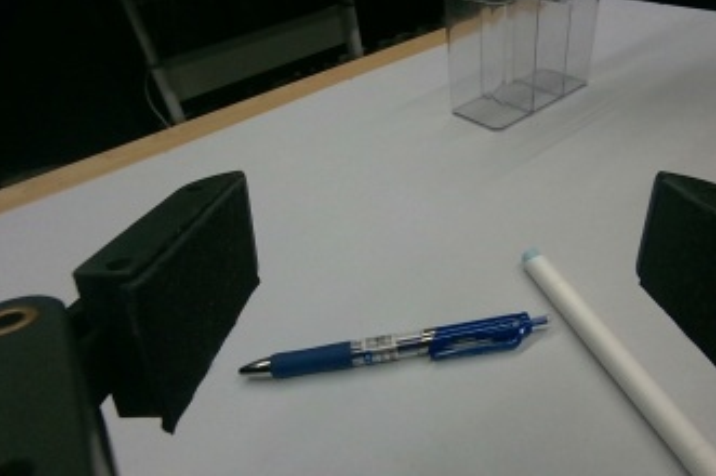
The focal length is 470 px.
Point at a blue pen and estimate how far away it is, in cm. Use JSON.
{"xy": [494, 334], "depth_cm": 22.5}
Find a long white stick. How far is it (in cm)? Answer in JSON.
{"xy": [585, 325], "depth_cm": 21.8}
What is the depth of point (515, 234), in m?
0.29
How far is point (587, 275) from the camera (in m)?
0.26
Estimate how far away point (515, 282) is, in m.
0.26
